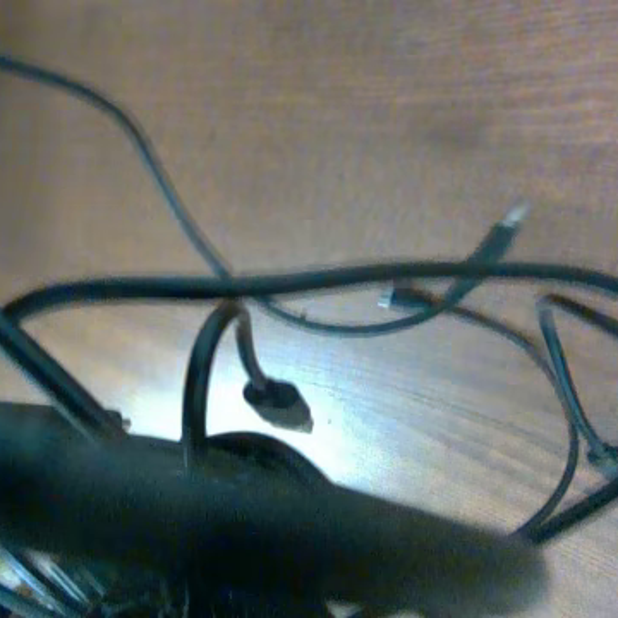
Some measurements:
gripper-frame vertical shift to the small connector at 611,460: 9.3 cm down
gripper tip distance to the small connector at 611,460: 23.1 cm
